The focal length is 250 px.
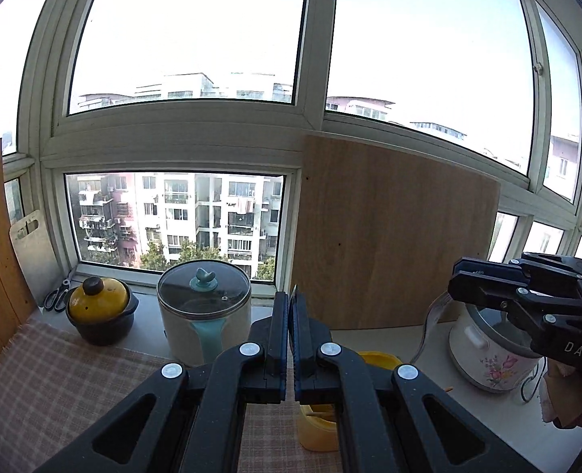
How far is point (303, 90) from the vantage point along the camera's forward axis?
0.428 meters

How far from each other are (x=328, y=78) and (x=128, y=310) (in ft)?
2.014

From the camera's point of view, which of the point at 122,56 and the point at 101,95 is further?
the point at 101,95

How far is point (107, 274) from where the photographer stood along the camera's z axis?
0.569 m

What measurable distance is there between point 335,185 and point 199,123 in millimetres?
295

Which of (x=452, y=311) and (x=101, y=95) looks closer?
(x=101, y=95)

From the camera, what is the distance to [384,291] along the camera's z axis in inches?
20.96

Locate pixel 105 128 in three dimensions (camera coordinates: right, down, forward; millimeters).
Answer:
(-414, -242, 401)

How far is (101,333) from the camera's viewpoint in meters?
0.357

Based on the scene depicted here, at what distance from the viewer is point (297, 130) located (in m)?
0.452

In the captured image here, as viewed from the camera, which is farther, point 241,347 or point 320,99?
point 320,99

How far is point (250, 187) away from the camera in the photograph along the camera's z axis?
1.829 ft

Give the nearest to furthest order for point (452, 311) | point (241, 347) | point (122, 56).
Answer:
point (241, 347), point (122, 56), point (452, 311)

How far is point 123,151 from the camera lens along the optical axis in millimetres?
425

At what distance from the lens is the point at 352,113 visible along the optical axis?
20.22 inches

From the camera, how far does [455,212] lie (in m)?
0.500

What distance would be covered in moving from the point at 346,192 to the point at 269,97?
0.249 metres

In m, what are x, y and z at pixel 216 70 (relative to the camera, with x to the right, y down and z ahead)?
(-0.153, -0.345, 0.418)

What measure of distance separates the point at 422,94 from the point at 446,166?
0.214 meters

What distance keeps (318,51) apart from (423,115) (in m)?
0.321

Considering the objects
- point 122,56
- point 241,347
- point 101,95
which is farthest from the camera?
point 101,95

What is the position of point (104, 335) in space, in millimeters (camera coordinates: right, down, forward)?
(-372, 199, 363)

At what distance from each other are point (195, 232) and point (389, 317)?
0.523 meters
